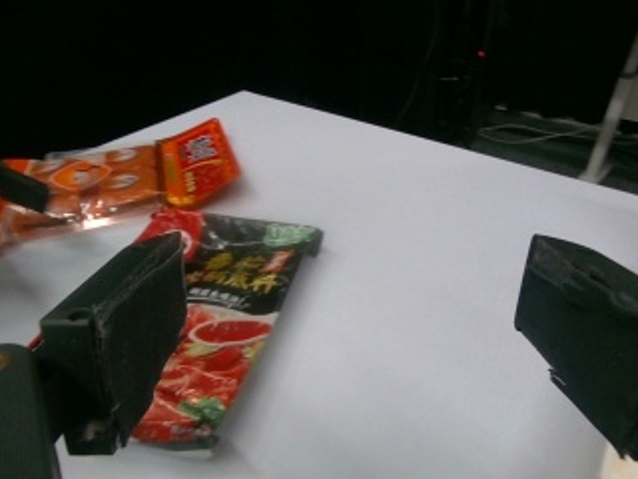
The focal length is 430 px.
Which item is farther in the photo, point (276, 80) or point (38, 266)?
point (276, 80)

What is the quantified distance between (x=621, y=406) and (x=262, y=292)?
24.5cm

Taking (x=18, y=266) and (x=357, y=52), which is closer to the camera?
(x=18, y=266)

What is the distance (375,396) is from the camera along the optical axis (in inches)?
10.28

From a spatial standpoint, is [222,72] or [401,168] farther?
[222,72]

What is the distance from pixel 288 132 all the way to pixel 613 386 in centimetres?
54.0

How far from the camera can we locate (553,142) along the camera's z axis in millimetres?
1909

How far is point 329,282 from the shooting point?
34.3 centimetres

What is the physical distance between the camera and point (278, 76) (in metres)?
1.65

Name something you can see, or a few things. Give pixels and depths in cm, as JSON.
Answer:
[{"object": "packet", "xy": [220, 330], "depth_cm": 27.3}]

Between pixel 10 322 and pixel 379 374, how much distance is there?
0.28m

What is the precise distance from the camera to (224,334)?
0.890 feet

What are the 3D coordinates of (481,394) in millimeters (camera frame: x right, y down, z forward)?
(96, 92, 259)

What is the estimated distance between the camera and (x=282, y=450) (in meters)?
0.24

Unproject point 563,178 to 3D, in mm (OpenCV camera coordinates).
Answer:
(251, -63, 450)

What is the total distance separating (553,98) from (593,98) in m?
0.16

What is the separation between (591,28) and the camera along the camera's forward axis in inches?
70.95

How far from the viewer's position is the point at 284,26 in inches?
59.04
